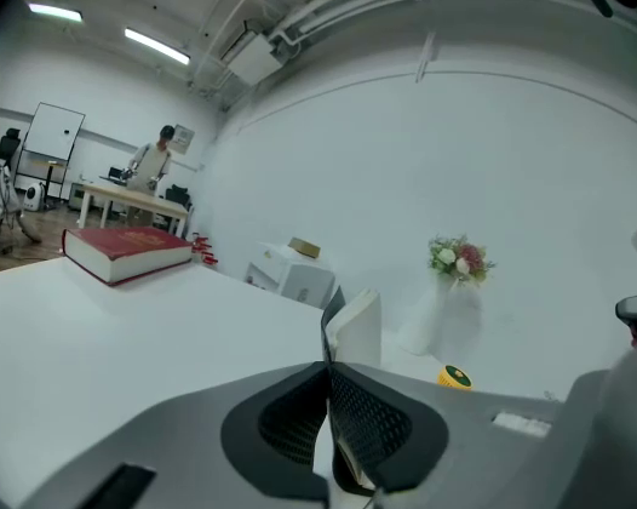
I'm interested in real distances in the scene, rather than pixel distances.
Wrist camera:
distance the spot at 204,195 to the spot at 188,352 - 369.6 cm
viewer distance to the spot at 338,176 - 104.1 cm
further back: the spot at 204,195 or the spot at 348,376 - The spot at 204,195
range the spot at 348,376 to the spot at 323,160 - 127.8 cm
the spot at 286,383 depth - 7.4 cm
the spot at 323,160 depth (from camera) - 115.7 cm
